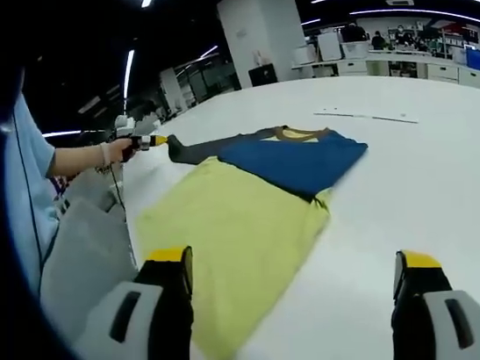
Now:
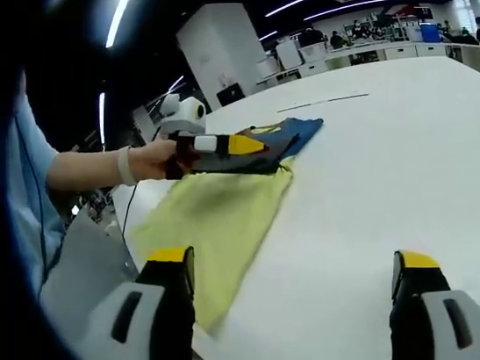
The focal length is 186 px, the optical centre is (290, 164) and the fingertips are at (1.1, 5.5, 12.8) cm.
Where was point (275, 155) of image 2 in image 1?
[309, 179]
